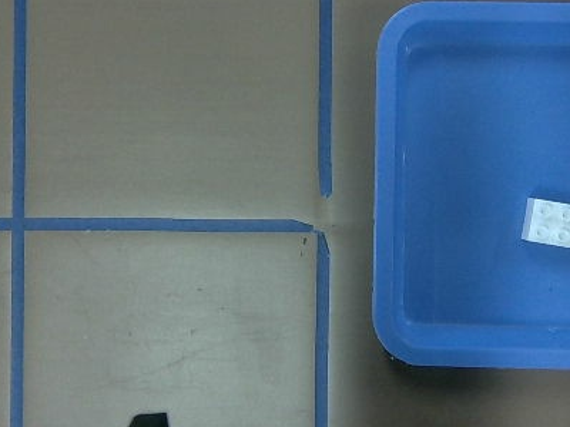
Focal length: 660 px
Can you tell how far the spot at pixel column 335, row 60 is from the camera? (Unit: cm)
50.5 cm.

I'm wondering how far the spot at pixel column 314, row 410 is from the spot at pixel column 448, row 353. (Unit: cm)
11.6 cm.

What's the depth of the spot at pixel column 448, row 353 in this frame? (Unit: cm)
47.8 cm.

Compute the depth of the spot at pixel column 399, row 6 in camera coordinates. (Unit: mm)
499 mm.

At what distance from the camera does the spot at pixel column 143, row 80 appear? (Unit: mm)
519 mm.

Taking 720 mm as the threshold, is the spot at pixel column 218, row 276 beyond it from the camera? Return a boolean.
False

